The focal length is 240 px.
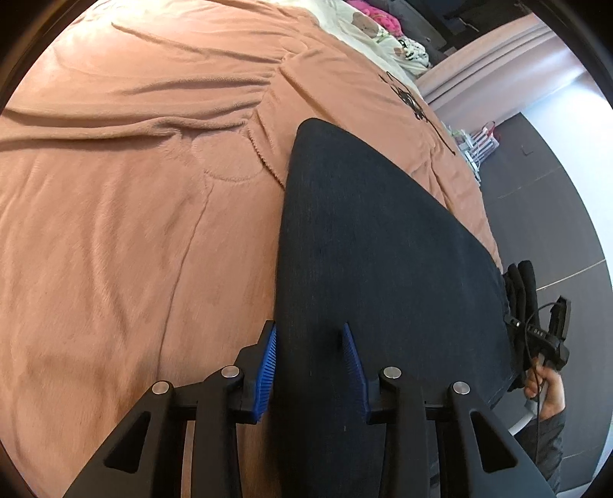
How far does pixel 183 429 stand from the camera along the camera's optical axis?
58 mm

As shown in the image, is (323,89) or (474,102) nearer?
(323,89)

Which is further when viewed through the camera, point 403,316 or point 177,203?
point 403,316

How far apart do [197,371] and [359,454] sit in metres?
0.098

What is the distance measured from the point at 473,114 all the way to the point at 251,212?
187.4cm

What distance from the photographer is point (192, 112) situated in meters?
0.132

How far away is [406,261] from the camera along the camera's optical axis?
0.185 meters

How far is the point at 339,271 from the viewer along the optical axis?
14.0 centimetres

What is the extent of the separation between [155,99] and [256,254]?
5.93 inches

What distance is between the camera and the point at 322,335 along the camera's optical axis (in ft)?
0.381

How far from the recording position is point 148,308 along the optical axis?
8.9 cm

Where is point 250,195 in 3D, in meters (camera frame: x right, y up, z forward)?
(-0.036, 0.044, 0.144)

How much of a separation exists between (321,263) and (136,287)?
9.8cm

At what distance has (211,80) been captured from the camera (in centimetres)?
15.7

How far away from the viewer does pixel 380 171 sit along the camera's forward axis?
20.4 centimetres

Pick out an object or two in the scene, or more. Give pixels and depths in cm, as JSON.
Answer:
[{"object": "orange blanket", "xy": [134, 230], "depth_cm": 9.5}]

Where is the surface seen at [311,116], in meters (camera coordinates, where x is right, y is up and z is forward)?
(0.005, 0.161, 0.221)
